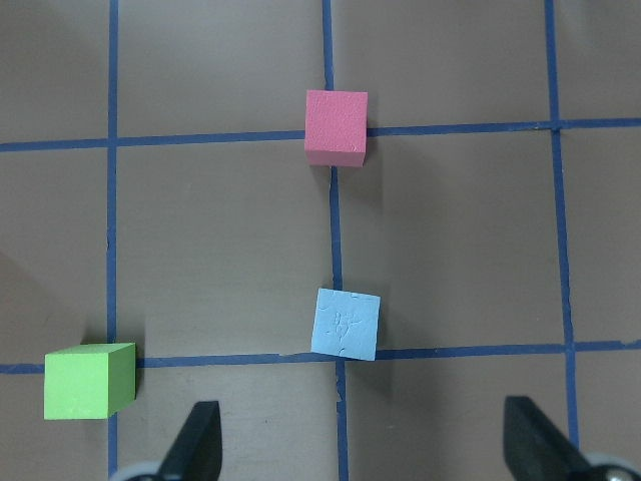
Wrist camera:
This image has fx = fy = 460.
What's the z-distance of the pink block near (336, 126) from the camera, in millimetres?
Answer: 444 mm
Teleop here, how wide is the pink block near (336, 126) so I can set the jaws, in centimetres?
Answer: 5.8 cm
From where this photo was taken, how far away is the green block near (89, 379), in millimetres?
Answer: 427 mm
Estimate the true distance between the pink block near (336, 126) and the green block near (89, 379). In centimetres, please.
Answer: 32.9 cm
